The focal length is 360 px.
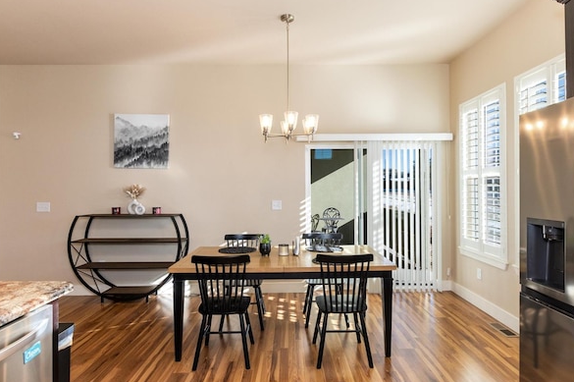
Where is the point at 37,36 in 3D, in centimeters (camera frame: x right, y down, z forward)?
(-275, -170, 402)

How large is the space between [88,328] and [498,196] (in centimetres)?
439

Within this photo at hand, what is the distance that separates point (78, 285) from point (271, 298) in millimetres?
2603

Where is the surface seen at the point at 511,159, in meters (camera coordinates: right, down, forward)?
(2.20, -0.31, 3.51)

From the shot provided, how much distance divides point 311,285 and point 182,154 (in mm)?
2572

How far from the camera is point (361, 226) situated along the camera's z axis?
4.77 m

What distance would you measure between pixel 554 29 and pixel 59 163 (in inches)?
223

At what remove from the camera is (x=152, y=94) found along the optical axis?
490 cm

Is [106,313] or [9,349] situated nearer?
[9,349]

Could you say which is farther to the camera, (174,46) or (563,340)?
(174,46)

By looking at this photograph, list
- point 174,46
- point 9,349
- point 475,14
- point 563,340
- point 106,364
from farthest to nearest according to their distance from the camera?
1. point 174,46
2. point 475,14
3. point 106,364
4. point 563,340
5. point 9,349

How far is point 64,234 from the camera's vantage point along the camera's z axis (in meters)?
4.87

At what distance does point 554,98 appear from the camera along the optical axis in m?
2.94

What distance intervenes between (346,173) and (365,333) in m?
2.57

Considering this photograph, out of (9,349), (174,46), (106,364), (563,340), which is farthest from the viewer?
(174,46)

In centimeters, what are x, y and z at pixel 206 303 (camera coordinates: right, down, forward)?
(-64, 89, 284)

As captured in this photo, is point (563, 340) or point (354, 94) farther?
point (354, 94)

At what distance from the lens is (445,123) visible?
4911 mm

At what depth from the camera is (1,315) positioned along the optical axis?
3.77 feet

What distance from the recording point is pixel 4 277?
4.81m

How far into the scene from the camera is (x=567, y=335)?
1638 mm

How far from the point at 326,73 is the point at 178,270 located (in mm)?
3363

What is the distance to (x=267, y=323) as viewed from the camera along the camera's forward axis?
3.68 metres
